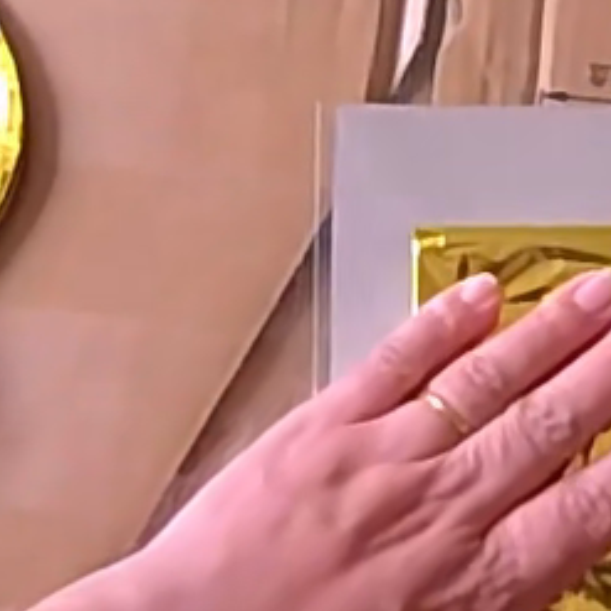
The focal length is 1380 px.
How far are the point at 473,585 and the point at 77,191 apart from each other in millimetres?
153

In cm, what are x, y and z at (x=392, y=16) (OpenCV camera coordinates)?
(2.5, -8.5, 40.1)

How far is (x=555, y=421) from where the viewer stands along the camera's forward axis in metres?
0.346

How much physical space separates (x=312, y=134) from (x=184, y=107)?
0.124 feet

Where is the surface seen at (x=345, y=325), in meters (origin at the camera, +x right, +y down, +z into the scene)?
(0.011, 0.005, 0.380)

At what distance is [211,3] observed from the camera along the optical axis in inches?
15.94

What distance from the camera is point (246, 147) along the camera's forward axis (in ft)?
1.281

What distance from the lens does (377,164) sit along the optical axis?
38.8cm

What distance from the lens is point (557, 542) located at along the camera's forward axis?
338 mm

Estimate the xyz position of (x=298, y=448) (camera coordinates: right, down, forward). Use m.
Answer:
(-0.002, 0.035, 0.352)

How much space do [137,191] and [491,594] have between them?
145 mm

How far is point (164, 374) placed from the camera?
37.5 centimetres

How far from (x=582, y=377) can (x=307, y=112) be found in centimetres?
10.9

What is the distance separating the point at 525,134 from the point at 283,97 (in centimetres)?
7.0

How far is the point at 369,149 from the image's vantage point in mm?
389

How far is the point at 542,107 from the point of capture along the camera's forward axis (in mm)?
389

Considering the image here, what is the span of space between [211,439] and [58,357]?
4.7cm

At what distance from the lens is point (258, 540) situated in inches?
13.08
